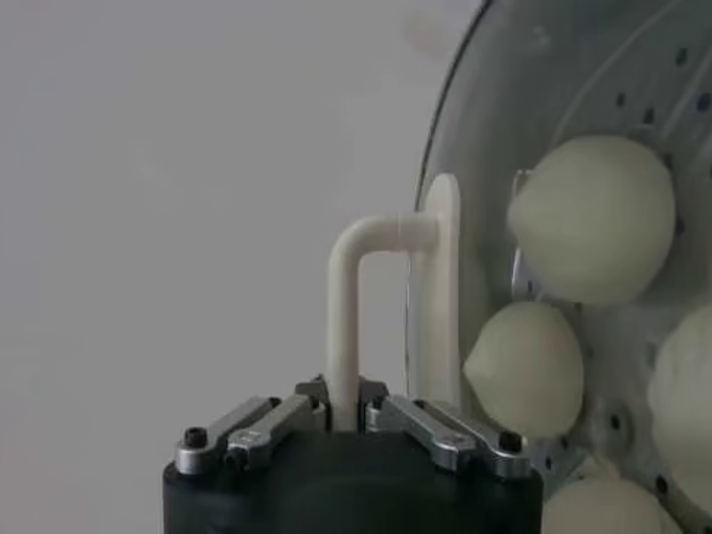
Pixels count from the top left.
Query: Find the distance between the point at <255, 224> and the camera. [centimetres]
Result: 49.1cm.
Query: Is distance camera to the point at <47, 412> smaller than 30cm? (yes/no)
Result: No.
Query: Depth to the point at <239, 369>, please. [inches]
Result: 18.8in.
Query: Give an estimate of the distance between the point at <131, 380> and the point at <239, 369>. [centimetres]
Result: 10.8cm.
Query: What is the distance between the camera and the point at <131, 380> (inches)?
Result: 18.1in.
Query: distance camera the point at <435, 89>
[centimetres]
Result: 52.2cm.
